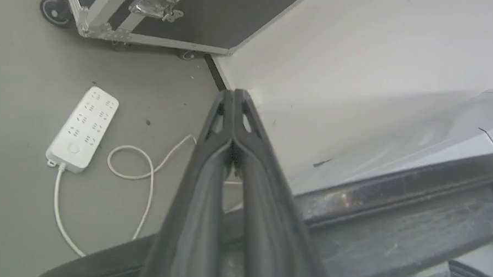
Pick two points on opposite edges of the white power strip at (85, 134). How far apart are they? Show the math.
Physical size ~ 9.8 cm
Opposite edges: (66, 121), (99, 143)
Apparent size = sqrt((99 - 66)**2 + (143 - 121)**2) = 40 px
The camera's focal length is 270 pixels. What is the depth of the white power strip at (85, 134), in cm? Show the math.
Distance from the camera = focal length * physical size / apparent size = 270 * 9.8 / 40 = 66.2 cm
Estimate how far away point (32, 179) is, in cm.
55.4
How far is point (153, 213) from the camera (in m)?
0.71
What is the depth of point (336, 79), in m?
1.11
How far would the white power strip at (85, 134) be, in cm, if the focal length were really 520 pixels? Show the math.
Distance from the camera = focal length * physical size / apparent size = 520 * 9.8 / 40 = 127.4 cm
